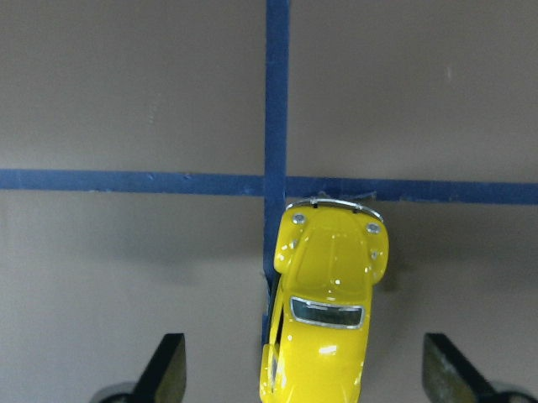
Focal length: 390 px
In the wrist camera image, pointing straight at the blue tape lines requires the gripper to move up.
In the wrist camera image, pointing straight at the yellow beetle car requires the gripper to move up.
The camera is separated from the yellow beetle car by 155 mm.
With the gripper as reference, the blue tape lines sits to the left.
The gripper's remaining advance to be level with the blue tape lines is 24 mm.
